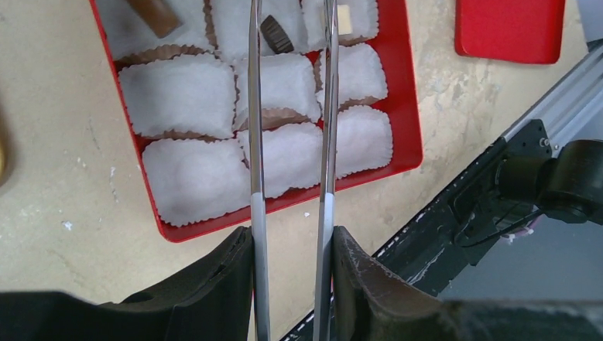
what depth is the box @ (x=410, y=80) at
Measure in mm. 315mm
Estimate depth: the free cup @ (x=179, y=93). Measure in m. 0.279m
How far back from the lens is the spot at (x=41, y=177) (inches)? 10.3in
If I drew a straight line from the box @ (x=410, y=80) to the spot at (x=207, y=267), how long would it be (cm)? 28.1cm
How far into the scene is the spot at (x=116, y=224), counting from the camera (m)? 0.285m
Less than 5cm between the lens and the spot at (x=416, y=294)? no
